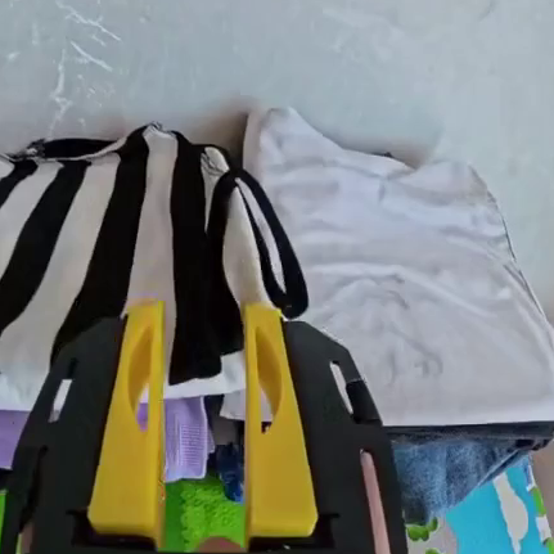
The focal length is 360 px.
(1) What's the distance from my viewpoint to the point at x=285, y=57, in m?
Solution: Estimated at 0.407 metres.
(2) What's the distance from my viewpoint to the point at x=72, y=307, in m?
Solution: Estimated at 0.241 metres.
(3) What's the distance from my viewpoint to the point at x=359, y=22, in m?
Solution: Estimated at 0.390 metres.
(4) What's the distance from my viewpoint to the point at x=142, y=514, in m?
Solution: Estimated at 0.053 metres.
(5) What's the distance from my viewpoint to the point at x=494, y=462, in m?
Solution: Estimated at 0.307 metres.
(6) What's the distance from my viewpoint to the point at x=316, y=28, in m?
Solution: Estimated at 0.389 metres.
